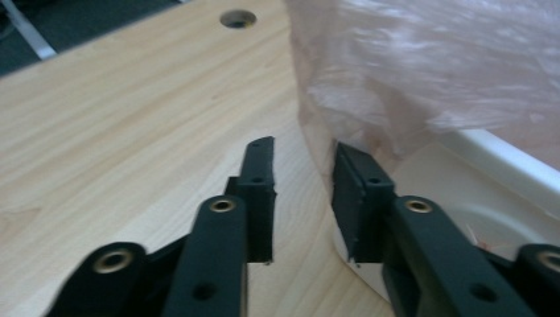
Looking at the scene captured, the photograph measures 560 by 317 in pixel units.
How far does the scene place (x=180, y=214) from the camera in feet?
0.725

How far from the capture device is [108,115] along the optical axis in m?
0.277

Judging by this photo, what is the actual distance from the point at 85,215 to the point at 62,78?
178 mm

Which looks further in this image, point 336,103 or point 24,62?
point 24,62

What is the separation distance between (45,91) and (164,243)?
222 mm

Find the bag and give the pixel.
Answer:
[428,60]

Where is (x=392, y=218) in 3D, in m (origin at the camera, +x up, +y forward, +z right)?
(-0.016, 0.076, 0.030)

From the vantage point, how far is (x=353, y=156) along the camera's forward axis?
95mm

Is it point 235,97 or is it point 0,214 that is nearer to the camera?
point 0,214

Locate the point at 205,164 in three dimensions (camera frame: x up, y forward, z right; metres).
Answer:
(-0.005, 0.249, -0.065)

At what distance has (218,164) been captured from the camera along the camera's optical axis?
249 millimetres

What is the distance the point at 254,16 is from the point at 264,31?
39 millimetres

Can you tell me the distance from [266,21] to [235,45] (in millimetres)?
68

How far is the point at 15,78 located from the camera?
0.992 ft

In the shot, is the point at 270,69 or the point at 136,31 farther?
the point at 136,31

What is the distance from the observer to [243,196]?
80mm

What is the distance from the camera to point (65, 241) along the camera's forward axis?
205 mm

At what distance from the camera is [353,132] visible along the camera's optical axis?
10.1cm
